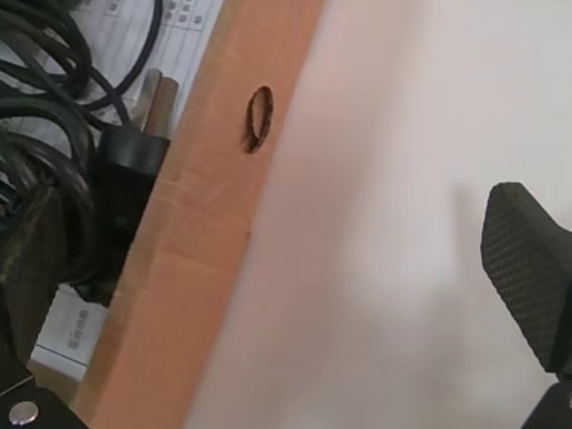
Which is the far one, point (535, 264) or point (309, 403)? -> Point (309, 403).
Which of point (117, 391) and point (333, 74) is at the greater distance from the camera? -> Point (333, 74).
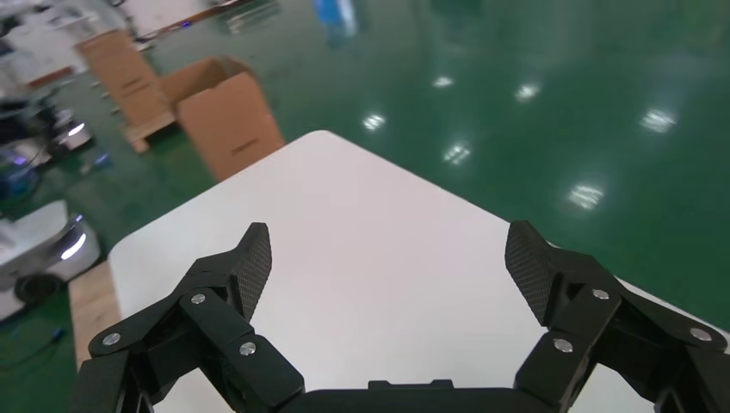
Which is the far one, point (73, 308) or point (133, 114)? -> Point (133, 114).
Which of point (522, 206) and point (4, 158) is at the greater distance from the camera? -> Point (4, 158).
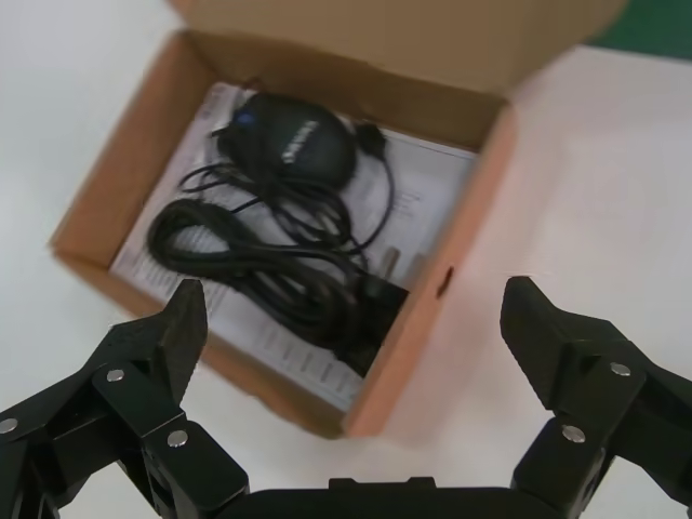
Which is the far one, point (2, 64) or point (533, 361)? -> Point (2, 64).
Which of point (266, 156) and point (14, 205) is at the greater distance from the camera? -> Point (14, 205).
